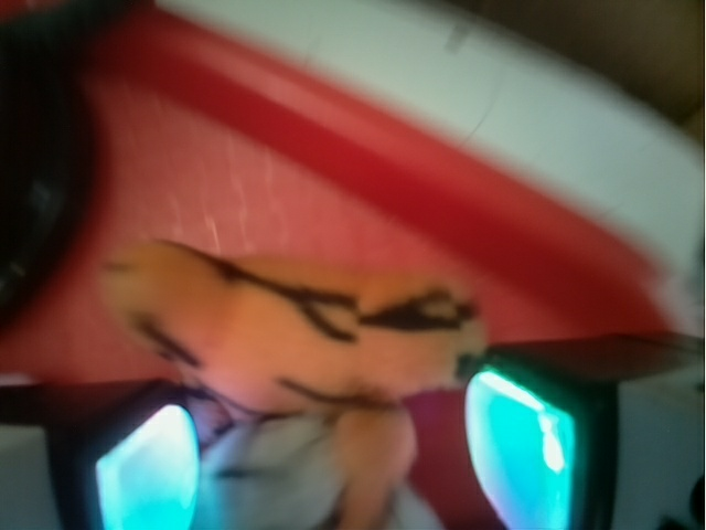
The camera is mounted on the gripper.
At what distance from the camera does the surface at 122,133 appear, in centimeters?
It's roughly 9.9 cm from the lens.
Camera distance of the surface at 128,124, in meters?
Approximately 0.099 m.
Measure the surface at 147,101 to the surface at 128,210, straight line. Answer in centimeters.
It comes to 3.2 cm.
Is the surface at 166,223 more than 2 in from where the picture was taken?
yes
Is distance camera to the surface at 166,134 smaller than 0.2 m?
yes
